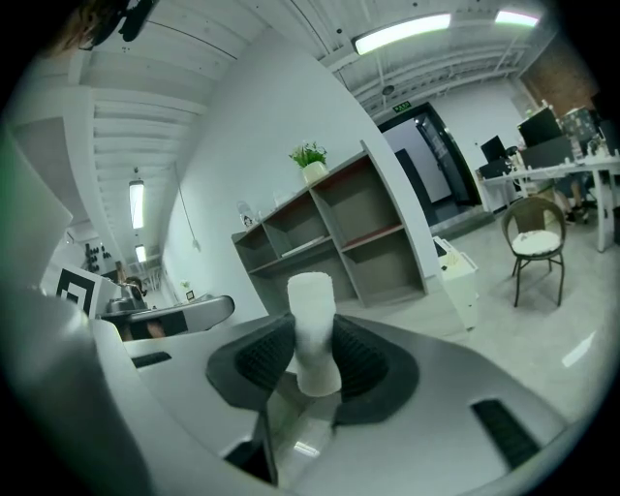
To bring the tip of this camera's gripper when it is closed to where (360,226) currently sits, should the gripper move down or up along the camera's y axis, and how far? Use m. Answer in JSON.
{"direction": "up", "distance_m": 0.137}

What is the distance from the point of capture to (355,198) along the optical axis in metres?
0.60

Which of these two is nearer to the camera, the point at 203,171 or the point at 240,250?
the point at 240,250

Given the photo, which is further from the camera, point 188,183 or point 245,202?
point 188,183

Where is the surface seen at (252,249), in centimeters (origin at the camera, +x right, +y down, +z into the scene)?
(-39.6, 2.7, 94.3)

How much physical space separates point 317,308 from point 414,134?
439.2 cm

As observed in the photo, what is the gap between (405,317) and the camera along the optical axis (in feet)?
1.31

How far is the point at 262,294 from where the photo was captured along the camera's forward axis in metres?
0.88

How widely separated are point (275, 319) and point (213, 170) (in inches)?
54.68

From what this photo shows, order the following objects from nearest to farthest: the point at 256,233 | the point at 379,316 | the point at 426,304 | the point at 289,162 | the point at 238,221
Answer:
1. the point at 426,304
2. the point at 379,316
3. the point at 289,162
4. the point at 256,233
5. the point at 238,221

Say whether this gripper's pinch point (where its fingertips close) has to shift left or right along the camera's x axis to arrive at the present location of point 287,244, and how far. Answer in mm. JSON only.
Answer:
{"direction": "left", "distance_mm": 123}

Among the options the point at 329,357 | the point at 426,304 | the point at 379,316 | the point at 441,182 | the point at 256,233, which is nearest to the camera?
the point at 329,357

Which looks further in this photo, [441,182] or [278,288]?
[441,182]

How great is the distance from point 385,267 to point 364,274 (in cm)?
9.9

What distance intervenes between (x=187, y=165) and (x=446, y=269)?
258.2cm

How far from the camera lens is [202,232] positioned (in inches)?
51.63

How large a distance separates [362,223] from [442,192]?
370.0 centimetres

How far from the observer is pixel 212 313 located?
4.66 inches

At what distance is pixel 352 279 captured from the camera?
1.826 feet

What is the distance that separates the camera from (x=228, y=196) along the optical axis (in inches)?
38.68

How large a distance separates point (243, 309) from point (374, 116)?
144.54 inches

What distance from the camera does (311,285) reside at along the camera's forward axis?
110 millimetres

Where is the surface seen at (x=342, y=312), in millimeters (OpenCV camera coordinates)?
(140, 301, 616)

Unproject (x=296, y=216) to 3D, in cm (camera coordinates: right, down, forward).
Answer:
(-7.5, -15.0, 74.8)

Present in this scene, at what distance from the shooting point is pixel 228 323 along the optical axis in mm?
1550

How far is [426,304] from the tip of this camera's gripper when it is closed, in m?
0.51

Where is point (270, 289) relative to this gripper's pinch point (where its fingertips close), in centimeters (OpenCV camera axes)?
(-26.5, 24.0, 83.4)
